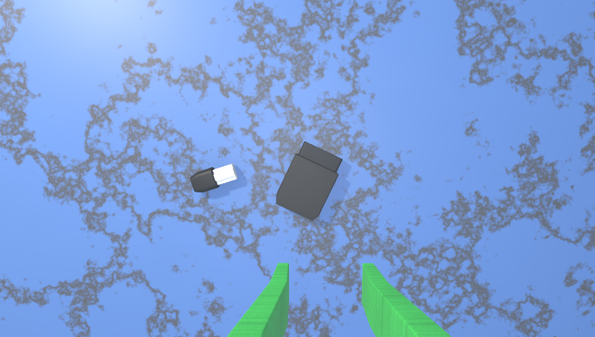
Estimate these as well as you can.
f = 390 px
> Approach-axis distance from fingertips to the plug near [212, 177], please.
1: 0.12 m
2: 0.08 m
1
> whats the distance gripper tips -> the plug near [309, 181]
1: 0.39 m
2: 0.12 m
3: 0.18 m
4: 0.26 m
2
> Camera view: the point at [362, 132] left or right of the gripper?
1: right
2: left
1
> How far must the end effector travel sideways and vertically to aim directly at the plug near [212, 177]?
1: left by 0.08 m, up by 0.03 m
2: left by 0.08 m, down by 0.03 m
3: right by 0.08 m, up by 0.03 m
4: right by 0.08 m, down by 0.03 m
1
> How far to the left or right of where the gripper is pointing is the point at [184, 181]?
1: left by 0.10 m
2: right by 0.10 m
1
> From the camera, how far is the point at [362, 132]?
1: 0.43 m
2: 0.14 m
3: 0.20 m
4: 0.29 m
4
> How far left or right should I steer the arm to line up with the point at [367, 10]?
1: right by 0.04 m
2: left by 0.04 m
1
